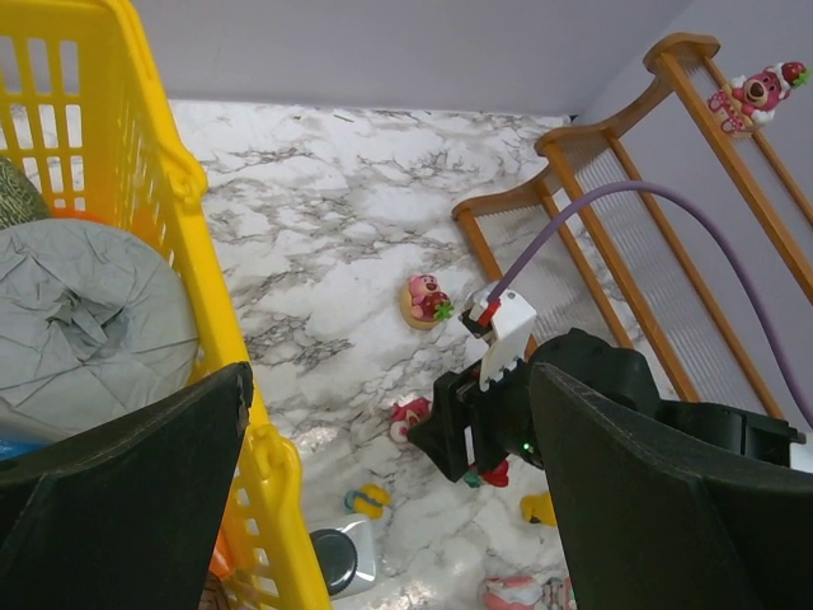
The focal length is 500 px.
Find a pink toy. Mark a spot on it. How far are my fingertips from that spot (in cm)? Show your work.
Where the fingertips would meet: at (388, 374), depth ~ 14.9 cm
Pink toy: at (743, 107), depth ~ 46.5 cm
Ahead = object depth - fingertip depth = 46.5 - 14.9 = 31.6 cm
Right of the fingertips ~ 32.2 cm
Down from the fingertips ~ -21.1 cm
Straight-line distance = sqrt(ahead**2 + right**2 + down**2) = sqrt(31.6**2 + 32.2**2 + (-21.1)**2) = 49.8 cm
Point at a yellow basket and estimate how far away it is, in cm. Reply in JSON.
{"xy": [78, 66], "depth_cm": 32.0}
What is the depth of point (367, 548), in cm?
31.3
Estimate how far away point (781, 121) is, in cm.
69.1
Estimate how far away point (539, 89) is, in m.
0.823
